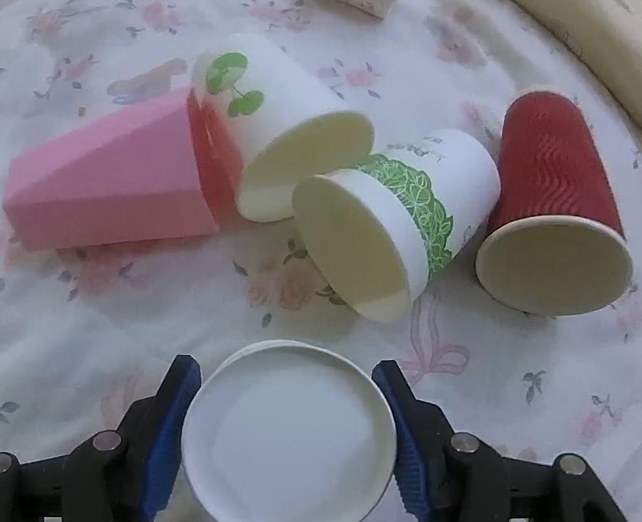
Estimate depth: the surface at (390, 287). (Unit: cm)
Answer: 14.7 centimeters
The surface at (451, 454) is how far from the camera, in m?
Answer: 0.072 meters
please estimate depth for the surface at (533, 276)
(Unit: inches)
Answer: 7.2 inches
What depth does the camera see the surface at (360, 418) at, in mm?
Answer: 92 millimeters
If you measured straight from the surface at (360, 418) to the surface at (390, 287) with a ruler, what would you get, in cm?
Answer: 6.4 centimeters
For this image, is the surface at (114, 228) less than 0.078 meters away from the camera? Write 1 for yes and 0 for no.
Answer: 0
